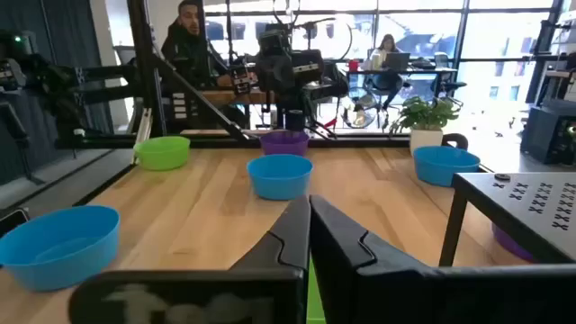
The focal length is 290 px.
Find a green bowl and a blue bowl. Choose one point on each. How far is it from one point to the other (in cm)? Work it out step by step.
Green bowl: at (163, 151), depth ≈ 61.4 cm
Blue bowl: at (279, 171), depth ≈ 58.3 cm
Offset in the image plane ≈ 24.8 cm
Depth offset = 61.4 − 58.3 = 3.1 cm
Distance = √(offset in the image plane² + depth offset²) = √(24.8² + 3.1²) = 25.0 cm
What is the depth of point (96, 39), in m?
3.115
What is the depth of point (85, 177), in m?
2.616
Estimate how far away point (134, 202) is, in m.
0.500
